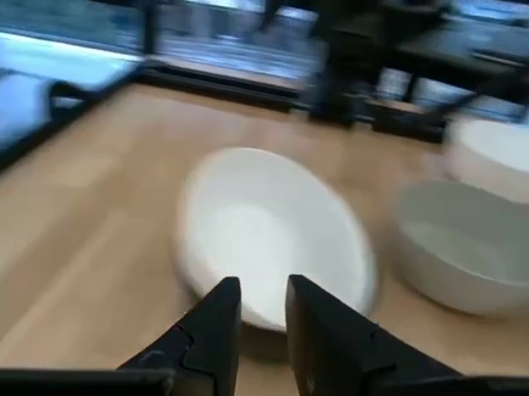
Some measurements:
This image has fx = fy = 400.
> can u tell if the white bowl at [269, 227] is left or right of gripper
right
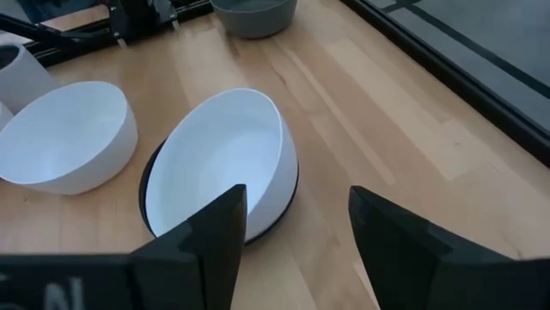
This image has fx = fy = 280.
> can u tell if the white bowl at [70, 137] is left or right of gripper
left
